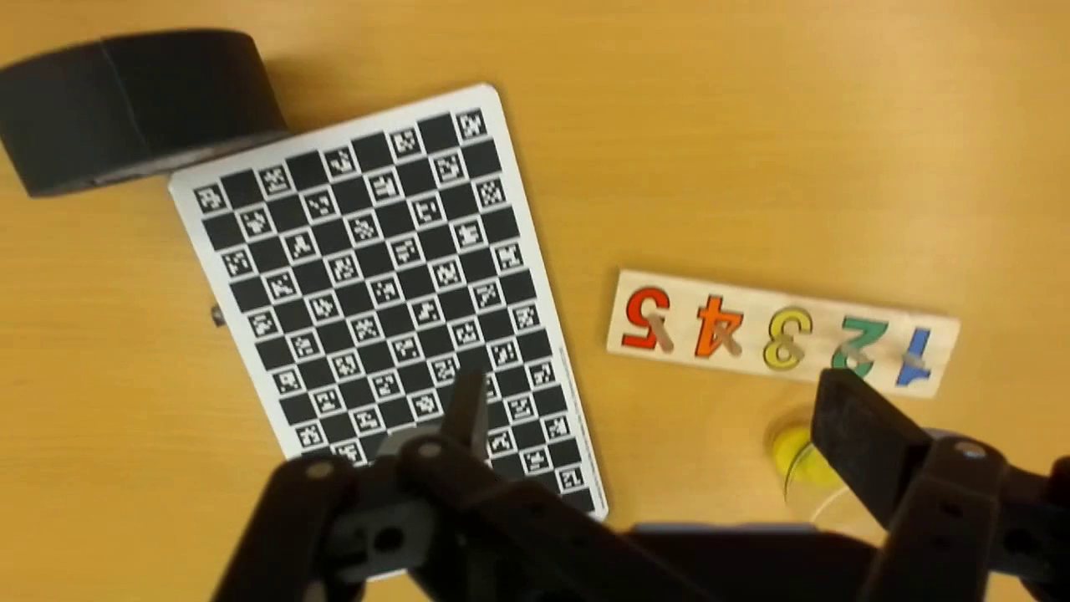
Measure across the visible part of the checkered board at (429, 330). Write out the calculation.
True size ≈ 19.8 cm
Endpoints: (252, 379), (550, 298)
Size in the image = sqrt((550 - 252)^2 + (379 - 298)^2) = 309 px
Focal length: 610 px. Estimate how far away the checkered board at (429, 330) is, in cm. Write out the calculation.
Distance from the camera = focal length * true size / size in the image = 610 * 19.8 / 309 = 39.1 cm
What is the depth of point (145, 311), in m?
0.403
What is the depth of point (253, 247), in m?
0.370
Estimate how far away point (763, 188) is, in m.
0.368
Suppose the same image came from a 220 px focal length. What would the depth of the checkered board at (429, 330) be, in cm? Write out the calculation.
Distance from the camera = focal length * true size / size in the image = 220 * 19.8 / 309 = 14.1 cm
